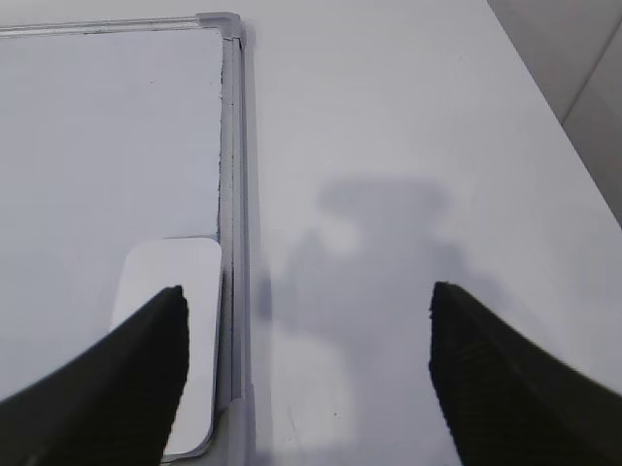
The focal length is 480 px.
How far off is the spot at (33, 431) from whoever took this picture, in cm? About 6.3 centimetres.
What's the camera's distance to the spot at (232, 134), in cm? About 41.5 centimetres.
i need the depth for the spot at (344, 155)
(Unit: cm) About 40.9 centimetres.
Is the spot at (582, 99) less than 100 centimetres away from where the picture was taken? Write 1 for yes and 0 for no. 1
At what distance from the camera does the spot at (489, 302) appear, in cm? About 32.9 centimetres.
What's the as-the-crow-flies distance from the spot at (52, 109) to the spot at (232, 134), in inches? About 6.6 inches.
